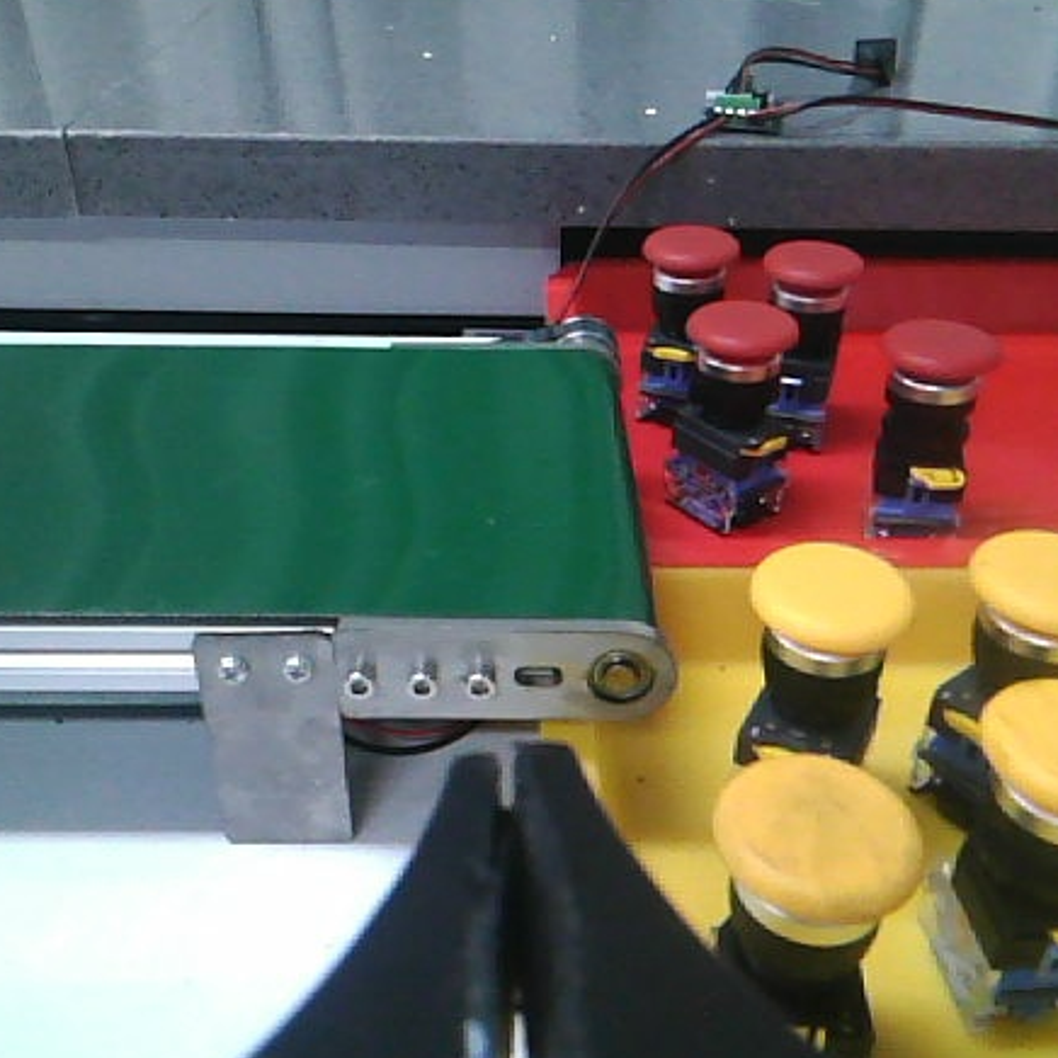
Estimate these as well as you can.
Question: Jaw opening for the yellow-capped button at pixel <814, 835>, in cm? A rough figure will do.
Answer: About 4 centimetres.

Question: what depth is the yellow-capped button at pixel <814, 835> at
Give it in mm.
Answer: About 220 millimetres.

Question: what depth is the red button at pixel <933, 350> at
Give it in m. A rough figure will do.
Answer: About 0.39 metres.

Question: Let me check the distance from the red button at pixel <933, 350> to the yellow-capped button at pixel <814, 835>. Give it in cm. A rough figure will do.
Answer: About 22 centimetres.

